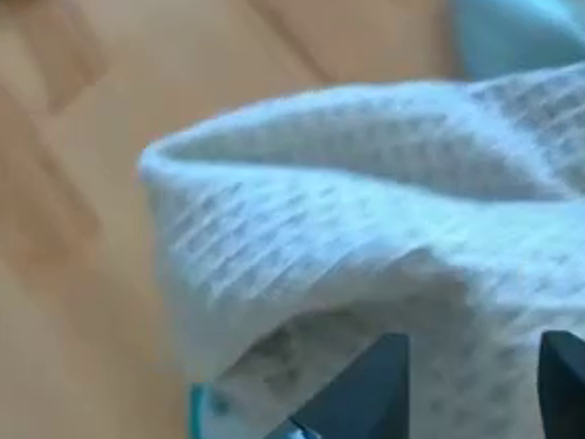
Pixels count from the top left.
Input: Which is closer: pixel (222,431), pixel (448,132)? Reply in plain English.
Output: Going with pixel (448,132).
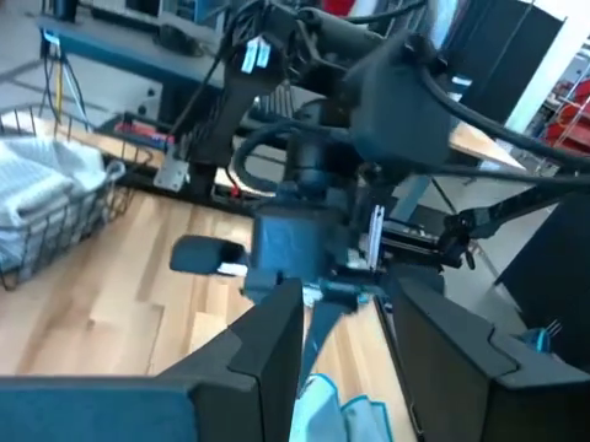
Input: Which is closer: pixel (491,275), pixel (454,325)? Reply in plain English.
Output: Going with pixel (454,325).
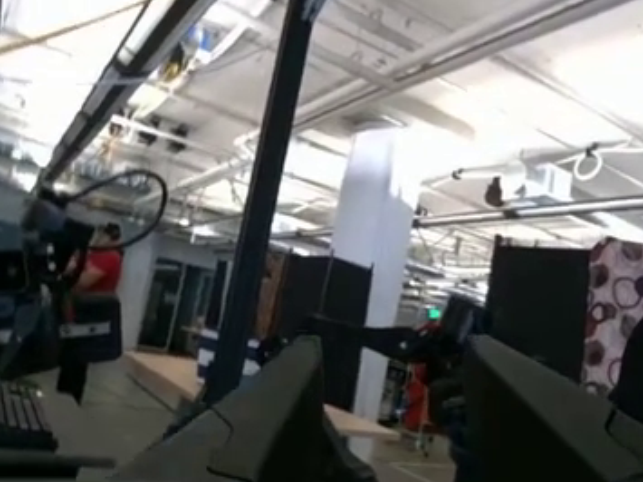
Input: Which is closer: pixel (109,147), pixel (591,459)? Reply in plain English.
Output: Going with pixel (591,459).
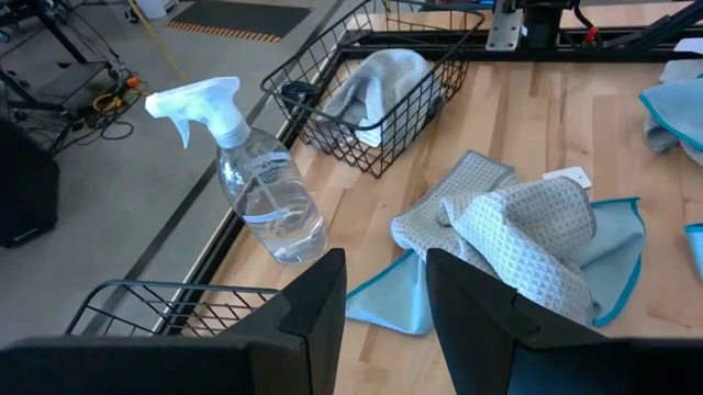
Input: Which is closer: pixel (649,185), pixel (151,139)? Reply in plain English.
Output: Going with pixel (649,185).
